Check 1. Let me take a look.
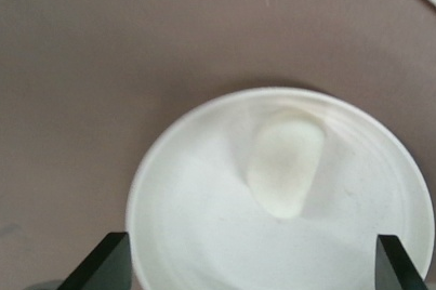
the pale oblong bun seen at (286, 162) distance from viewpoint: 23.6 centimeters
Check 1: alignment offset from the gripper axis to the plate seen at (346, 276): right by 5.7 centimeters, down by 7.0 centimeters
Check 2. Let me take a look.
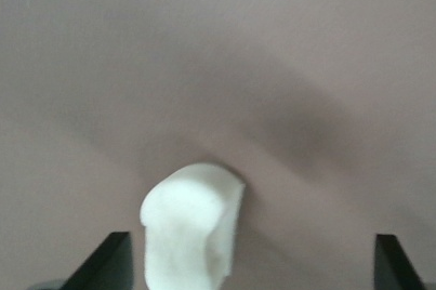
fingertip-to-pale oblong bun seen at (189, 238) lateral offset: left by 2.9 centimeters
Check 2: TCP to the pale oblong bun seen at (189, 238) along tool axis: 1.9 centimeters
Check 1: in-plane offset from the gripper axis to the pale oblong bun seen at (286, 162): right by 1.4 centimeters, up by 2.1 centimeters
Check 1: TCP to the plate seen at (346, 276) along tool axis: 12.0 centimeters
